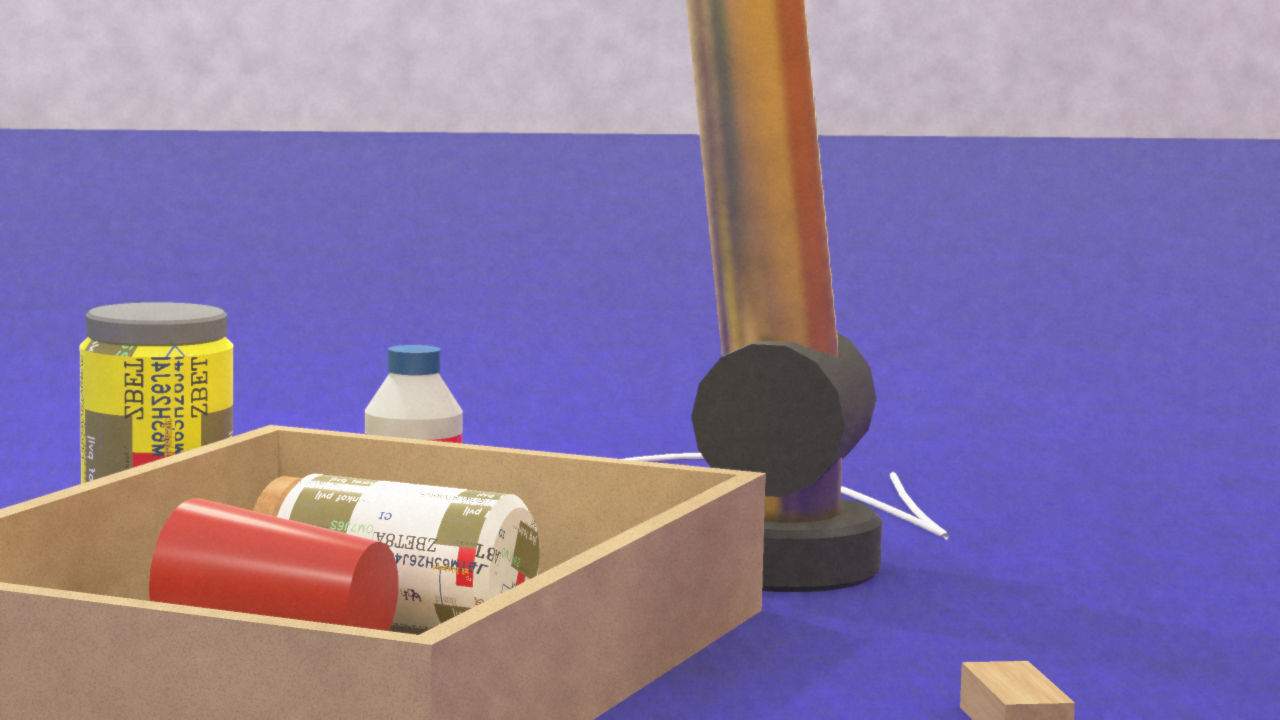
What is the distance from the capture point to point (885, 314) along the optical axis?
2.658m

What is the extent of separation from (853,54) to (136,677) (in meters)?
3.978

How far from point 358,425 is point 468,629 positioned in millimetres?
884

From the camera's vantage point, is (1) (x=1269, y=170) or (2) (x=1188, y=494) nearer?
(2) (x=1188, y=494)

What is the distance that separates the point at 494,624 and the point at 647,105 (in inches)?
151.99

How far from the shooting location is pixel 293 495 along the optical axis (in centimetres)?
141.6

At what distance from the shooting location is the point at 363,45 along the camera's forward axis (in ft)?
15.970

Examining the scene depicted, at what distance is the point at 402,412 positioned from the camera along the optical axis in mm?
1567

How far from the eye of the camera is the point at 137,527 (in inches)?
56.47

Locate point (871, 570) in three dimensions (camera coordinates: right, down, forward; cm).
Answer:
(13.0, 11.8, 154.8)

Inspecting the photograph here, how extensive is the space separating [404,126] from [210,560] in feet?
11.884

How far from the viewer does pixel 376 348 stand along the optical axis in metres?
2.374

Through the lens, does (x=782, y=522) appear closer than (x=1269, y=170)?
Yes

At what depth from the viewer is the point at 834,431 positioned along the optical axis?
1.508 metres

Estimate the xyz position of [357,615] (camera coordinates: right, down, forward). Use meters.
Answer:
(-0.134, 0.121, 1.312)

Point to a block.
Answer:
(1011, 693)

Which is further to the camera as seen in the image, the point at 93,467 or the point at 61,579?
the point at 93,467

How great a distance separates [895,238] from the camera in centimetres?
333.3
